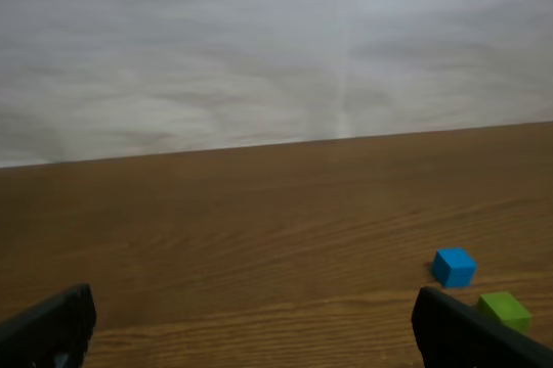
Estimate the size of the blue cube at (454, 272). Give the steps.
True size ≈ 3.6 cm
Edge pixels: (454, 248), (454, 286)
Size in pixels = 286 − 248 = 38 px
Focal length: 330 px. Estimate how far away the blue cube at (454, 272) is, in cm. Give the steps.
Depth = focal length × true size ÷ size in pixels = 330 × 3.6 ÷ 38 = 31.3 cm
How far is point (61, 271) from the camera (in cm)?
36.1
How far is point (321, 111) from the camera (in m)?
0.633
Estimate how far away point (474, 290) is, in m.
0.316
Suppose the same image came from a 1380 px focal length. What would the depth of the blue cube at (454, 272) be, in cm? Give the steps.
Depth = focal length × true size ÷ size in pixels = 1380 × 3.6 ÷ 38 = 130.7 cm
